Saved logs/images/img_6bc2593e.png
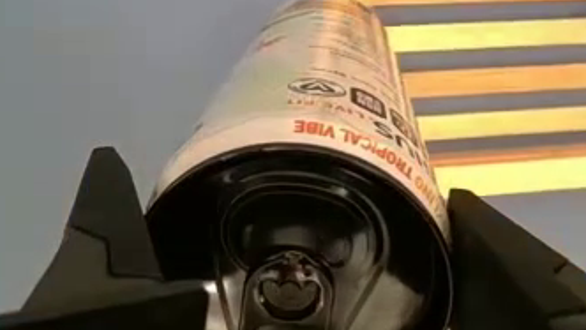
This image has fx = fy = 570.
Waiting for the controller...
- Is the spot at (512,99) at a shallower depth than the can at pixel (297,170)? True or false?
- false
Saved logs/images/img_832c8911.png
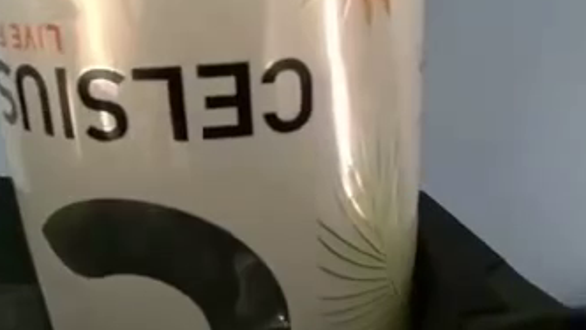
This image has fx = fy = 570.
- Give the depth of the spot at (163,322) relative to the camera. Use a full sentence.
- From the viewpoint of this photo, the spot at (163,322) is 7.4 cm away.
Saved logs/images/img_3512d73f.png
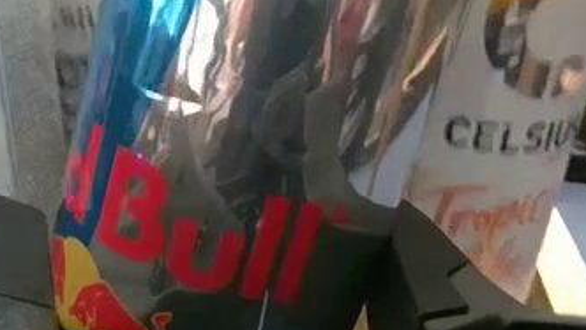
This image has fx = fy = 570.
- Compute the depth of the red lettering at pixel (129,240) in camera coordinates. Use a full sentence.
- The distance between the lens and the red lettering at pixel (129,240) is 7.8 cm.
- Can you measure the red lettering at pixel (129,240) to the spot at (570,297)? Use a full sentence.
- Going straight from the red lettering at pixel (129,240) to the spot at (570,297) covers 17.0 cm.
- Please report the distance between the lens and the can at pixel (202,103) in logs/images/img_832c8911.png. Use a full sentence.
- The estimated depth of the can at pixel (202,103) in logs/images/img_832c8911.png from the camera is 6.4 cm.
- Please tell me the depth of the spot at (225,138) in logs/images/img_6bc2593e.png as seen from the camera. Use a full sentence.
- From where the picture was taken, the spot at (225,138) in logs/images/img_6bc2593e.png is about 9.1 cm away.
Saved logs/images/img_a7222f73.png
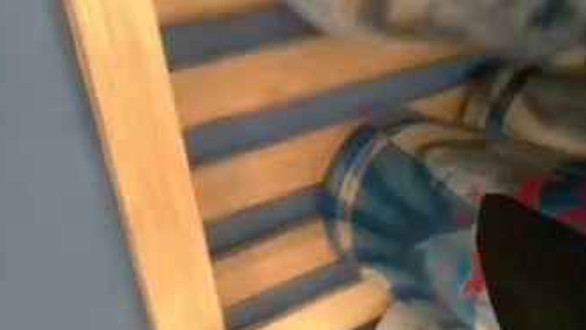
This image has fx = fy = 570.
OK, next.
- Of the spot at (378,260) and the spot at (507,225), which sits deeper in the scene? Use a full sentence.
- Of the spot at (378,260) and the spot at (507,225), the one with the larger depth is the spot at (378,260).
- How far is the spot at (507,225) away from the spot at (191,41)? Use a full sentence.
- The Euclidean distance from the spot at (507,225) to the spot at (191,41) measures 8.3 cm.
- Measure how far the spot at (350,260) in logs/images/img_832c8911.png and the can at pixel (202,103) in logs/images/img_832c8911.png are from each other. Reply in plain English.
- Straight-line distance, the spot at (350,260) in logs/images/img_832c8911.png to the can at pixel (202,103) in logs/images/img_832c8911.png: 2.8 cm.
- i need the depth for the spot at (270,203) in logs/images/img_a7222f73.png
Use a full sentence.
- The distance between the lens and the spot at (270,203) in logs/images/img_a7222f73.png is 16.1 cm.
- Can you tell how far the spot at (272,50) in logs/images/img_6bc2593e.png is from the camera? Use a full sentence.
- Relative to the camera, the spot at (272,50) in logs/images/img_6bc2593e.png sits at a depth of 13.8 cm.
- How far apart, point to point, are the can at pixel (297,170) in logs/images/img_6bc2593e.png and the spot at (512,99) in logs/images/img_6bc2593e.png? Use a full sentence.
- Between the can at pixel (297,170) in logs/images/img_6bc2593e.png and the spot at (512,99) in logs/images/img_6bc2593e.png, the distance is 28.4 cm.
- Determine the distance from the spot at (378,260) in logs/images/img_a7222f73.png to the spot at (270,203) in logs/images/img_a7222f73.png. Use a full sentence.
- Between the spot at (378,260) in logs/images/img_a7222f73.png and the spot at (270,203) in logs/images/img_a7222f73.png, the distance is 3.3 cm.
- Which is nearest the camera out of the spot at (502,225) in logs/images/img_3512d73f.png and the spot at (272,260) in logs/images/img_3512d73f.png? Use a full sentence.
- Between the spot at (272,260) in logs/images/img_3512d73f.png and the spot at (502,225) in logs/images/img_3512d73f.png, the nearer to the camera turns out to be the spot at (272,260) in logs/images/img_3512d73f.png.
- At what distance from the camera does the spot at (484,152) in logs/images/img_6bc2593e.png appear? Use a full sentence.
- The estimated depth of the spot at (484,152) in logs/images/img_6bc2593e.png from the camera is 34.0 cm.
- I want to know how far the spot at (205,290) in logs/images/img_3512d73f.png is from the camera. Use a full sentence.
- The range from the camera to the spot at (205,290) in logs/images/img_3512d73f.png is 8.0 cm.
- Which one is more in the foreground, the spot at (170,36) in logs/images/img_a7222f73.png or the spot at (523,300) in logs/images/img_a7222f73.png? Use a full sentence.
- Checking the spot at (170,36) in logs/images/img_a7222f73.png against the spot at (523,300) in logs/images/img_a7222f73.png, the one with less depth is the spot at (523,300) in logs/images/img_a7222f73.png.
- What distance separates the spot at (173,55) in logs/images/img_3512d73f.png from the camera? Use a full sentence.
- From the lens, the spot at (173,55) in logs/images/img_3512d73f.png is about 7.3 cm away.
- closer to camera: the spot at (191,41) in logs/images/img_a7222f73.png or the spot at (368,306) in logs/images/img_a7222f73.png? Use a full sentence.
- From the camera's viewpoint, the closer of the spot at (191,41) in logs/images/img_a7222f73.png and the spot at (368,306) in logs/images/img_a7222f73.png is the spot at (191,41) in logs/images/img_a7222f73.png.
